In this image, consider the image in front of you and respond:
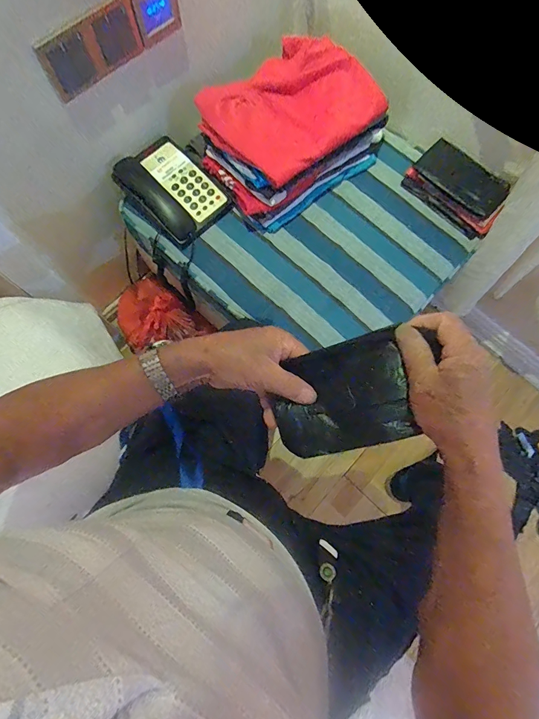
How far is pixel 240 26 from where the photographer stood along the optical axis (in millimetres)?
743

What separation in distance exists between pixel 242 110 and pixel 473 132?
0.476 meters

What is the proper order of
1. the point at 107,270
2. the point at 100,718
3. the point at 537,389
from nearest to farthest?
the point at 100,718
the point at 107,270
the point at 537,389

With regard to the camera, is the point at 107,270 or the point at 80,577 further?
the point at 107,270

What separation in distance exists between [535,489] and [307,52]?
3.899 feet

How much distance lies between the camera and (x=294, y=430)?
16.05 inches

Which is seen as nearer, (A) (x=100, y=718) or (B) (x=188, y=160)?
(A) (x=100, y=718)

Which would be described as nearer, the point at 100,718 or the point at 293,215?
the point at 100,718

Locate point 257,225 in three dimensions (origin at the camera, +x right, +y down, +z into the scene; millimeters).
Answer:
(-24, -274, 755)

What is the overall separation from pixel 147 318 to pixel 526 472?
1113 millimetres

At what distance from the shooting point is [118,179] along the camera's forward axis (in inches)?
29.29

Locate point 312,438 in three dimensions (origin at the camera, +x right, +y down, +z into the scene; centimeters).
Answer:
(4.7, 8.6, 40.1)

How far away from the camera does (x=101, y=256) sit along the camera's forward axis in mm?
904

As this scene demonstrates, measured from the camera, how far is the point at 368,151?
0.785m

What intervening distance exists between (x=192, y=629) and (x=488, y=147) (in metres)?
0.941

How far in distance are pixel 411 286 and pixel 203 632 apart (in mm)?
705

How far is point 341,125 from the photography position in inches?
26.71

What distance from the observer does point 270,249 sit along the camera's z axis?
76.1 centimetres

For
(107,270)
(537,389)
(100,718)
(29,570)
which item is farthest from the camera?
(537,389)

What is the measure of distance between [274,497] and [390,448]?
1.960 feet

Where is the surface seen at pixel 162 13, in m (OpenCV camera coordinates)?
(-0.177, -0.569, 0.609)

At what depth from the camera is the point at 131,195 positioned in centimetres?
75.6
